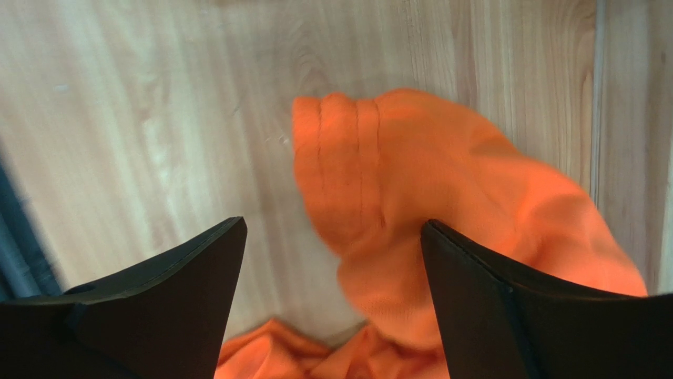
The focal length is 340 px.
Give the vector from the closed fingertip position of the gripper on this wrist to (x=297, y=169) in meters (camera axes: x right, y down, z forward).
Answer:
(-0.017, -0.027, 0.027)

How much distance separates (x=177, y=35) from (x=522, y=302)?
19.2 centimetres

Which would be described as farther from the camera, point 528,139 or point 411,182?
point 528,139

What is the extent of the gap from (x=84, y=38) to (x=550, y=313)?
0.220 metres

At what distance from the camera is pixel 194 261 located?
10.0 centimetres

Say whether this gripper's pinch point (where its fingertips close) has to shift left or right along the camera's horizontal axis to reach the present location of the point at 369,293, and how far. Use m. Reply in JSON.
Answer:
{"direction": "right", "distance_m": 0.019}

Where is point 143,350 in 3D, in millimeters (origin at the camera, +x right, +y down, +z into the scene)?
(-42, 36, 74)

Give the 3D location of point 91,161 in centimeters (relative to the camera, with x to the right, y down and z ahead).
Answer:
(-13.2, -1.5, 18.5)

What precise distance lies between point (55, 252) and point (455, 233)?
217 millimetres

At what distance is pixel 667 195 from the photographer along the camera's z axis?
20.5 centimetres

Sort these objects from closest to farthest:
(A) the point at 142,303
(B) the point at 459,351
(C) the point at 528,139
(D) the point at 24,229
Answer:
(A) the point at 142,303 < (B) the point at 459,351 < (D) the point at 24,229 < (C) the point at 528,139

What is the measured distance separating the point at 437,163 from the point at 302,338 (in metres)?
0.153

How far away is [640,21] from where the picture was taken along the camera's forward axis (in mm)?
196

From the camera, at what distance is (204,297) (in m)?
0.107

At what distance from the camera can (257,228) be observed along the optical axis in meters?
0.212

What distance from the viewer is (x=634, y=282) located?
17.4cm

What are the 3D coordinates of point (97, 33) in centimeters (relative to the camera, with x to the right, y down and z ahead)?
(-11.9, -7.8, 17.0)

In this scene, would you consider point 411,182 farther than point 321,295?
No

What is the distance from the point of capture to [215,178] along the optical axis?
7.85 inches

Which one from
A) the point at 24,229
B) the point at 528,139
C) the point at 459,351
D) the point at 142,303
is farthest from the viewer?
the point at 528,139

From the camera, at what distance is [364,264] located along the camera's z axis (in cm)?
16.9

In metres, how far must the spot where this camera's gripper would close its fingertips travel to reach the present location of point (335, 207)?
0.023

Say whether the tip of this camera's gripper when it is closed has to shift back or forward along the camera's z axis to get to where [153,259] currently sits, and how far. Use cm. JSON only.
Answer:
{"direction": "back", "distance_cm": 5.1}

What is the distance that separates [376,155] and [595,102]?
0.583ft

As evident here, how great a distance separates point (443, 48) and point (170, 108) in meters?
0.163

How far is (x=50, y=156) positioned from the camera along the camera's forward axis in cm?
18.0

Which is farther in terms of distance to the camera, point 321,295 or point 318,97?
point 321,295
